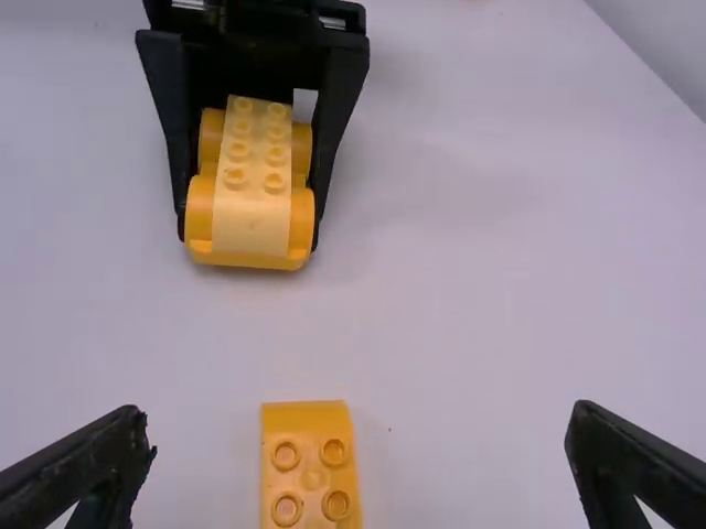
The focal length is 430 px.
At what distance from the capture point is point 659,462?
0.218 feet

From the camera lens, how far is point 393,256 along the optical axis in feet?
0.755

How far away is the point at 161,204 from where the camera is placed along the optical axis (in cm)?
22.1

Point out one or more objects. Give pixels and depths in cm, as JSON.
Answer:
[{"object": "loose orange-yellow plastic brick", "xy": [310, 463], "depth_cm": 14.3}]

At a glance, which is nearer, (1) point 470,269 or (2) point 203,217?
(2) point 203,217

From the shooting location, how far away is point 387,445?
173mm

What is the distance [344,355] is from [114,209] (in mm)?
136

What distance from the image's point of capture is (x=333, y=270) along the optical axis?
21.7cm

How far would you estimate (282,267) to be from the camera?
0.197 metres

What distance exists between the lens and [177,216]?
0.717 ft

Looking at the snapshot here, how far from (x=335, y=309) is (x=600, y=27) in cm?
49.8

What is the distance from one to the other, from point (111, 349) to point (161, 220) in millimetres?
70

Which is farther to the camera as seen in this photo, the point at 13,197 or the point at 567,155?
the point at 567,155

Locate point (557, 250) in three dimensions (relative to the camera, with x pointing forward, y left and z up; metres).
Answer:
(0.256, -0.121, 0.011)

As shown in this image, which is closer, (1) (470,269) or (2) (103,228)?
(2) (103,228)

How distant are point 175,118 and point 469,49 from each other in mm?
303

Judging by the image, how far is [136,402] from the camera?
164 mm

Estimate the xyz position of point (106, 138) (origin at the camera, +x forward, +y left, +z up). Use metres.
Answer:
(0.241, 0.139, 0.074)
